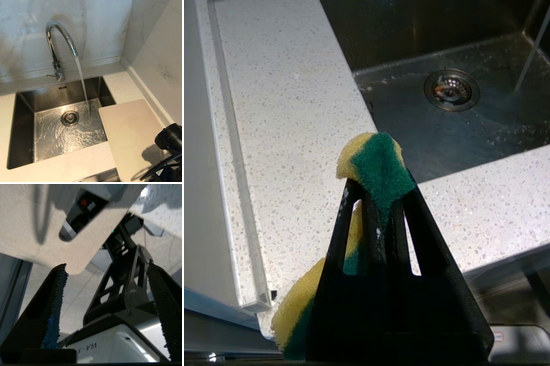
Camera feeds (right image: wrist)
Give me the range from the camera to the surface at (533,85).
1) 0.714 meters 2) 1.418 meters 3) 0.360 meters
1
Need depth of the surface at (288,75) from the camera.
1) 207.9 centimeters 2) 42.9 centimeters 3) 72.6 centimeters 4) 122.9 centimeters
2
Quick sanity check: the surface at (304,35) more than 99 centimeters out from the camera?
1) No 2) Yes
1
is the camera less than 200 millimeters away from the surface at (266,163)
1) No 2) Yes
1
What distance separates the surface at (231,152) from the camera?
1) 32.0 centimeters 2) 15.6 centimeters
1
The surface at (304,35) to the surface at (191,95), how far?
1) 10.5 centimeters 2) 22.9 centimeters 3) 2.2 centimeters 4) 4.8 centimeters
2
